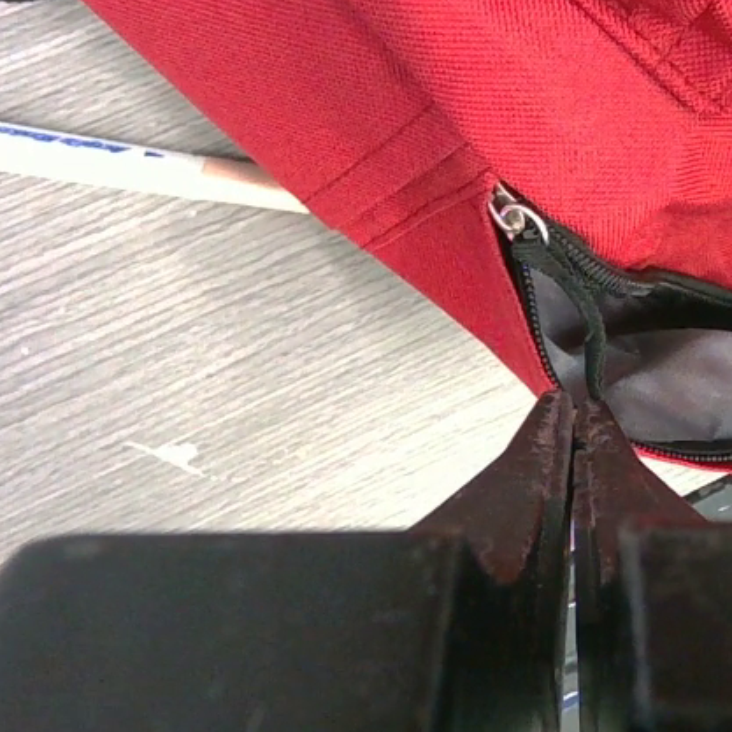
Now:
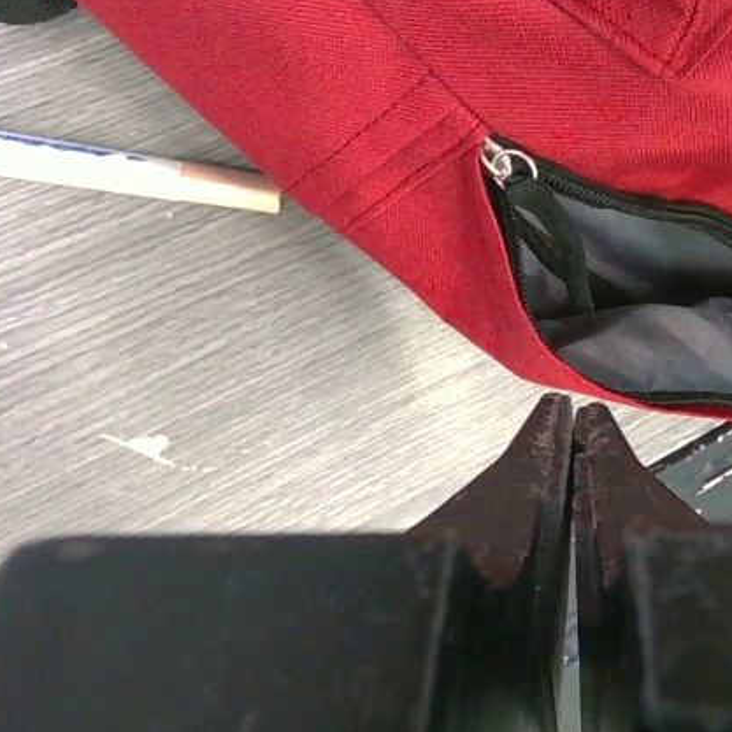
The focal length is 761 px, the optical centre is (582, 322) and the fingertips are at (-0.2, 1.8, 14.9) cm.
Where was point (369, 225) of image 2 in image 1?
[391, 246]
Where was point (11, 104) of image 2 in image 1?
[21, 93]
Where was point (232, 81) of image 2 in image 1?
[235, 89]
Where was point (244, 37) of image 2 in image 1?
[244, 47]
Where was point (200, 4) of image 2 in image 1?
[197, 10]
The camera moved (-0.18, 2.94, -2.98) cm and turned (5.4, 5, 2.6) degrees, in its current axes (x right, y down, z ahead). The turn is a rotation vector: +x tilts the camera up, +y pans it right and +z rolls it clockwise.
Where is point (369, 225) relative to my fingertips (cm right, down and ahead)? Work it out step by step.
In image 1: (391, 246)
Lens distortion: small
With the camera's turn undone = (391, 246) rotated by (-5.4, -5, -2.6) degrees = (318, 327)
Disparity in y = 327 - 225 = 102 px
Pixels from centre = 327 - 322 = 5 px
Depth = (focal length * move down - pixels from centre * move ahead) / disparity = (761 * 2.94 - 5 * (-2.98)) / 102 = (2237.34 - (-14.9)) / 102 = 2252.24 / 102 = 22.1 cm
Right of the camera = (x - centre x) * depth / focal length = (369 - 582) * 22.1 / 761 = -6.2 cm
Down from the camera = (y - centre y) * depth / focal length = (225 - 322) * 22.1 / 761 = -2.8 cm
From the fingertips = (right, down, depth) - fingertips = (-6.2, -2.8, 22.1) - (-0.2, 1.8, 14.9) = (-6.0, -4.6, 7.2) cm
Is that point where the fingertips would close? no
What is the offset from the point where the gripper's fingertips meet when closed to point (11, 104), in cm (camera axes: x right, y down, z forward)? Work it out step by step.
In image 1: (21, 93)
Lens distortion: small
With the camera's turn undone = (21, 93) rotated by (-5.4, -5, -2.6) degrees = (-83, 184)
Disparity in x = -83 - 11 = -94 px
Pixels from centre = -83 - 582 = -665 px
Depth = (focal length * move right - pixels from centre * move ahead) / disparity = (761 * (-0.18) - (-665) * (-2.98)) / (-94) = (-136.98 - 1981.7) / (-94) = -2118.68 / (-94) = 22.5 cm
Right of the camera ≈ -17.1 cm
Down from the camera ≈ -6.6 cm
From the fingertips = (right, down, depth) - fingertips = (-17.1, -6.6, 22.5) - (-0.2, 1.8, 14.9) = (-16.9, -8.4, 7.6) cm
Is that point where the fingertips would close? no
